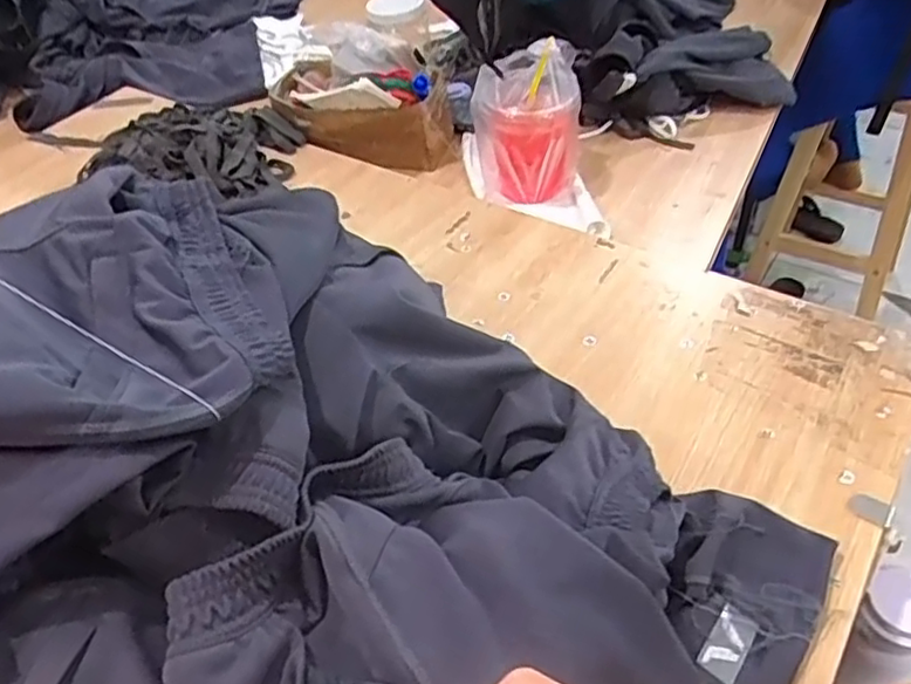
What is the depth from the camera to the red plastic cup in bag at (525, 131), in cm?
94.7
